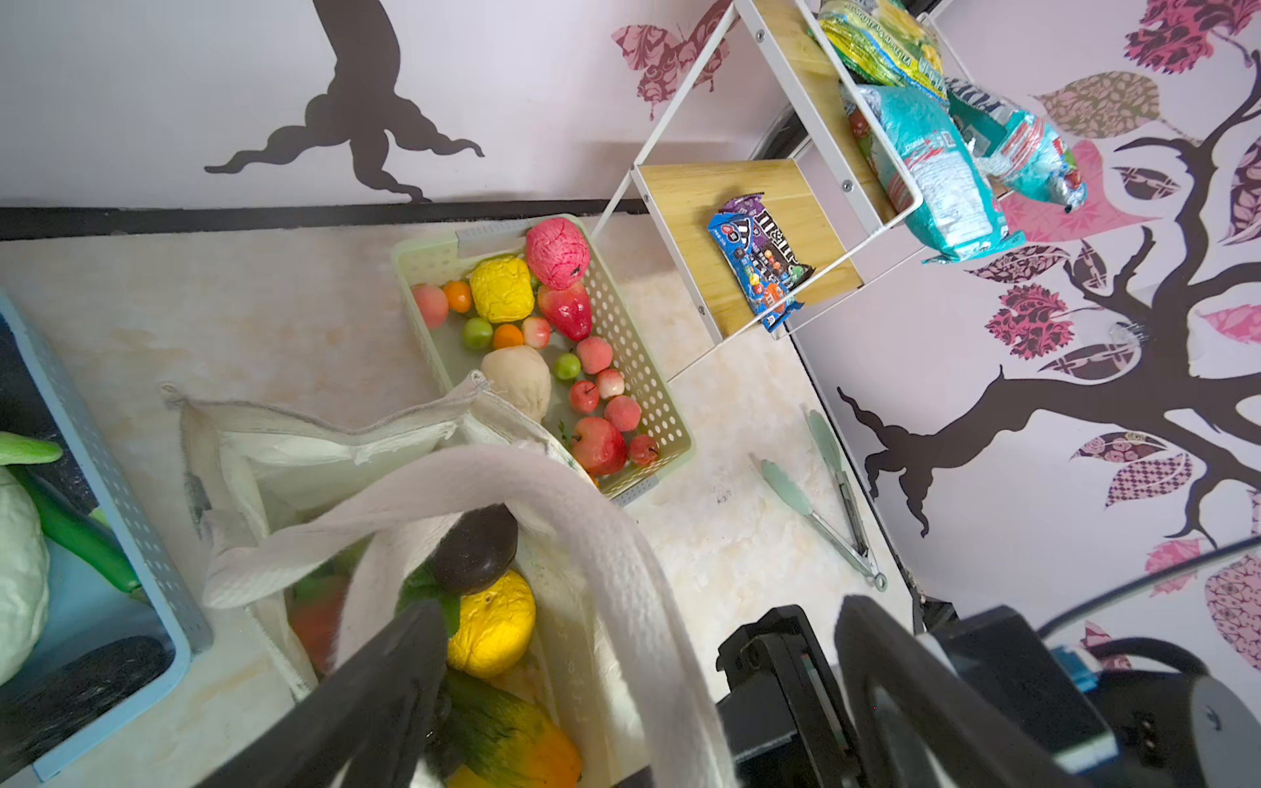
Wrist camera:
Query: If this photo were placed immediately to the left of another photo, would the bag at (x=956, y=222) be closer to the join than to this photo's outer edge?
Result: Yes.
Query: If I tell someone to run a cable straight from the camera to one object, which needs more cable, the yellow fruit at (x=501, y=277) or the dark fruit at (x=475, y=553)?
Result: The yellow fruit.
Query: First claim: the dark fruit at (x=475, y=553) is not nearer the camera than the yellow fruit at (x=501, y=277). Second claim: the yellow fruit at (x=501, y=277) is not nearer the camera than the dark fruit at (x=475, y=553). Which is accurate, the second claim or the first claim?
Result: The second claim.
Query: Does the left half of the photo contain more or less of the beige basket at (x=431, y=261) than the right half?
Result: More.
